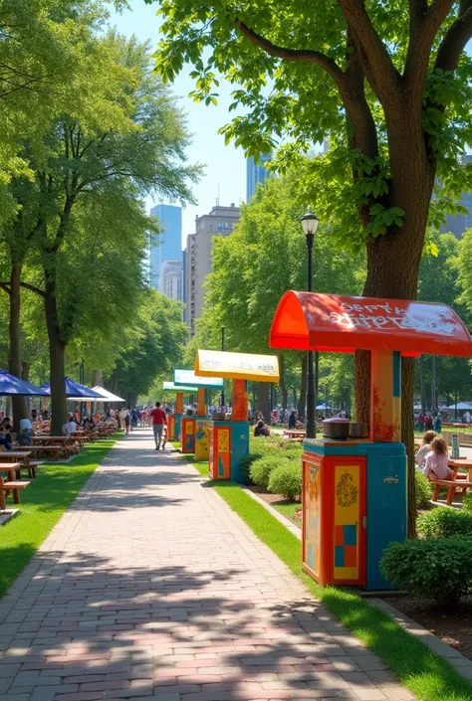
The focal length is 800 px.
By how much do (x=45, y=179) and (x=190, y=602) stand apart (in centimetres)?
2242

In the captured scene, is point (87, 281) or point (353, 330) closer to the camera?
point (353, 330)

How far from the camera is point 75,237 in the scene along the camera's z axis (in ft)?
92.2

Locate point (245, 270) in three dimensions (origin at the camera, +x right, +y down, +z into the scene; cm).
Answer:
(55, -464, 4650)

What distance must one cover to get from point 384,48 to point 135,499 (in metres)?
9.78

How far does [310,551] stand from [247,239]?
136 ft

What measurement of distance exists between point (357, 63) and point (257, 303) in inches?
1328

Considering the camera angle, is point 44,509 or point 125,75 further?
point 125,75

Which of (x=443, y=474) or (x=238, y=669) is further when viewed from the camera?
(x=443, y=474)

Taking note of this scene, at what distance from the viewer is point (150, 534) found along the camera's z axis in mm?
11258

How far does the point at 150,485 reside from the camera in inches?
722

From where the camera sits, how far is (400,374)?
8531 millimetres

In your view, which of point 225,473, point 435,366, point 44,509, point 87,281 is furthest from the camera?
point 435,366

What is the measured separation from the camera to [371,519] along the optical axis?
25.1 feet

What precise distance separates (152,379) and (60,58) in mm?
64603

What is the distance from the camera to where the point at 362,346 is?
7660 mm

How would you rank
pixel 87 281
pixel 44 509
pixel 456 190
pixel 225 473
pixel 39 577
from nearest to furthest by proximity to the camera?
pixel 39 577, pixel 456 190, pixel 44 509, pixel 225 473, pixel 87 281

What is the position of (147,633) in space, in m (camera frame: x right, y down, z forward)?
(-0.68, 2.20, 6.17)

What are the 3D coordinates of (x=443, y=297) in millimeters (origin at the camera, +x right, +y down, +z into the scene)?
(17534, -4457, 67375)

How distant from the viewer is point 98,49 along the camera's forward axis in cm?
1597

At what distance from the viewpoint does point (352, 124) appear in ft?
32.7

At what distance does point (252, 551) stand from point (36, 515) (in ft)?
14.7

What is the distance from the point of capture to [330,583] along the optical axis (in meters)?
7.68
